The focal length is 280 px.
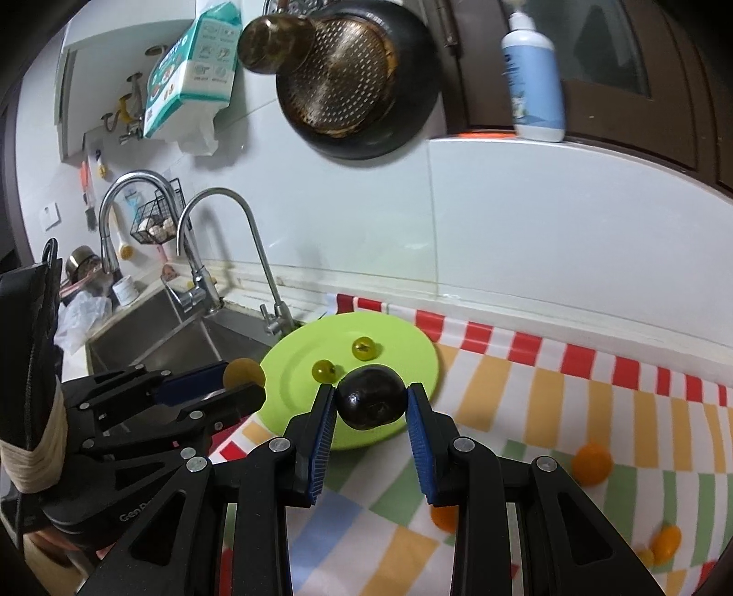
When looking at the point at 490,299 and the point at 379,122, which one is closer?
the point at 379,122

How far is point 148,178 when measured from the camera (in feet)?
1.280

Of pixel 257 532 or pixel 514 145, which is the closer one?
pixel 257 532

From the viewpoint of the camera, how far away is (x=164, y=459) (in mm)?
77

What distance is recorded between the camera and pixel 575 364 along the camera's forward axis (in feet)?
0.905

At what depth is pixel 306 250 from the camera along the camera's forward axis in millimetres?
466

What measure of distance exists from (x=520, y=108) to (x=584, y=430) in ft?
1.113

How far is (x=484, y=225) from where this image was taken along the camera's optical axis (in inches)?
11.55

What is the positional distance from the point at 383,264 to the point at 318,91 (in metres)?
0.255

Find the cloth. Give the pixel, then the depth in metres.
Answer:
[595,412], 0.221 metres

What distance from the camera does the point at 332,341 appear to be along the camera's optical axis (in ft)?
1.271

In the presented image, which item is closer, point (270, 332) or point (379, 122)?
point (379, 122)

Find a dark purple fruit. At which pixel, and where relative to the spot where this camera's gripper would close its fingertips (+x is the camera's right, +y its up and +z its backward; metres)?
[372, 395], offset (-0.001, 0.004, 0.019)

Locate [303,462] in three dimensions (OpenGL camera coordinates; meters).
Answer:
(-0.019, -0.042, -0.072)

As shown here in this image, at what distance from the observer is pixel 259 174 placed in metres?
0.420

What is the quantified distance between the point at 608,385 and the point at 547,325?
11.4 centimetres

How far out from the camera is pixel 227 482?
63 mm

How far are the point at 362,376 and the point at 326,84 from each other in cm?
31.1

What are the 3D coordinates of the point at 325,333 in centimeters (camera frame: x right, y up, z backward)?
(-6.4, -2.5, -39.5)
